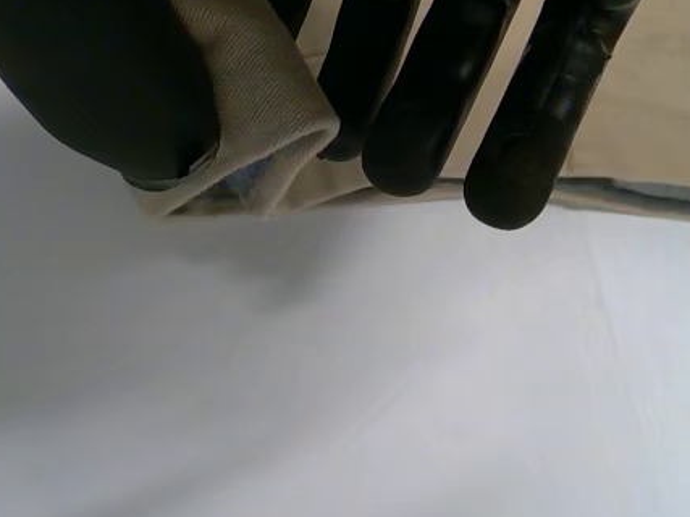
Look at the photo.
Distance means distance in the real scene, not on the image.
The Euclidean distance from point [409, 257] to point [682, 495] measures 17.0 centimetres.
Point [614, 257] lies at roughly 28.5 centimetres from the camera.
Looking through the camera, point [469, 443] is about 22.9 centimetres away.
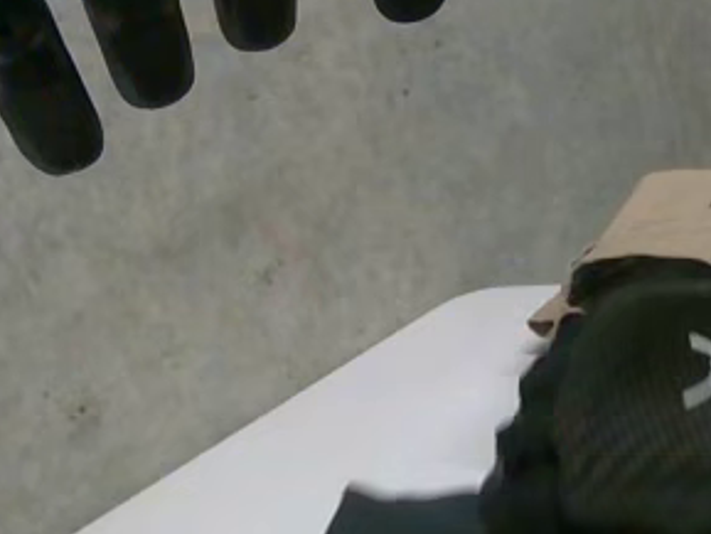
The Euclidean distance from point [594, 18] to point [328, 409] measures 68.6 centimetres.
Point [316, 215] lies at roughly 87.8 centimetres from the camera.
Looking through the camera, point [665, 107] is about 134.2 centimetres away.
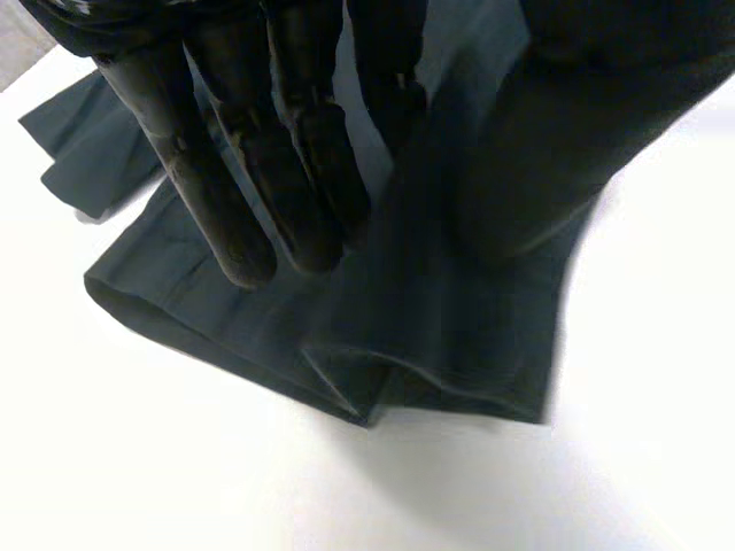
The Euclidean distance from point [709, 223] to point [644, 318] measures 7.1 centimetres.
Point [350, 528] lies at roughly 19.0 centimetres from the camera.
Looking through the camera, point [515, 468] is about 19.3 centimetres away.
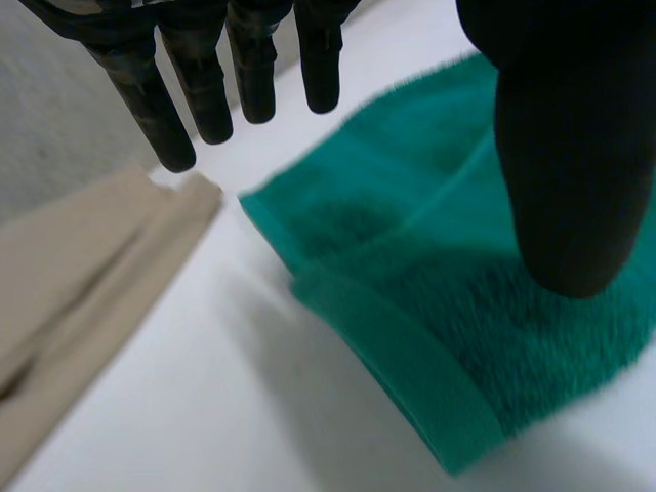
The Euclidean distance from point [274, 359] to point [270, 416] measures 2.8 centimetres.
Point [187, 364] lies at roughly 21.2 centimetres from the camera.
Looking through the camera, point [195, 273] is about 27.9 centimetres away.
